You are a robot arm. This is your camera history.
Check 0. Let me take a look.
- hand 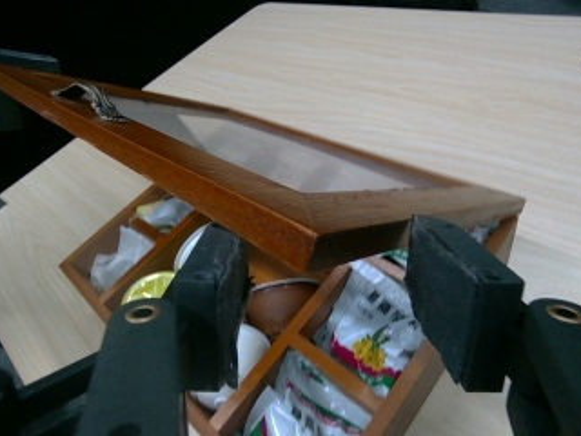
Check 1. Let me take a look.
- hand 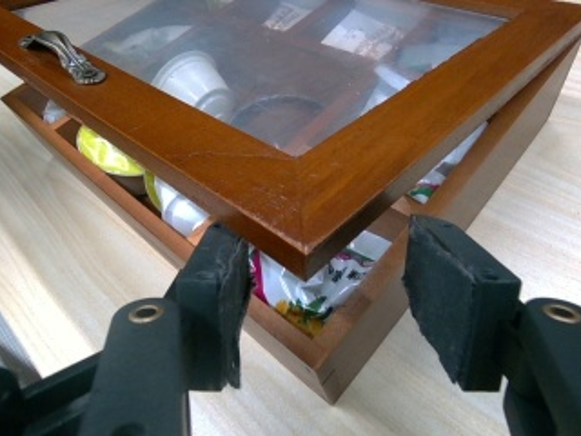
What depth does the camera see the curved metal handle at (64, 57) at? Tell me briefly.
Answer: Looks like 14.6 cm.
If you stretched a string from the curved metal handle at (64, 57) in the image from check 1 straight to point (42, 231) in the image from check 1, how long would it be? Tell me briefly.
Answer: approx 13.4 cm
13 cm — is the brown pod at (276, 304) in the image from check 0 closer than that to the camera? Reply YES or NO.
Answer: NO.
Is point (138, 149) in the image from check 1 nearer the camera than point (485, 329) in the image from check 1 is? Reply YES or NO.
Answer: NO.
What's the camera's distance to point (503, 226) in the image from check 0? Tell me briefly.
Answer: Approximately 22.1 cm.
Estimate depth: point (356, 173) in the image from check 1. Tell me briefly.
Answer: 8.5 cm.
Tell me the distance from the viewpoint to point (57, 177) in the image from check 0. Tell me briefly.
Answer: Close to 49.7 cm.
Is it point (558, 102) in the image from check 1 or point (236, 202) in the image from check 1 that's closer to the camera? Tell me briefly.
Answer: Point (236, 202) in the image from check 1, I think.
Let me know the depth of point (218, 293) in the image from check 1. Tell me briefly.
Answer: It's roughly 6.8 cm from the lens.
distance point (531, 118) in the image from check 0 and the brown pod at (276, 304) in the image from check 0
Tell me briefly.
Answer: Close to 27.7 cm.
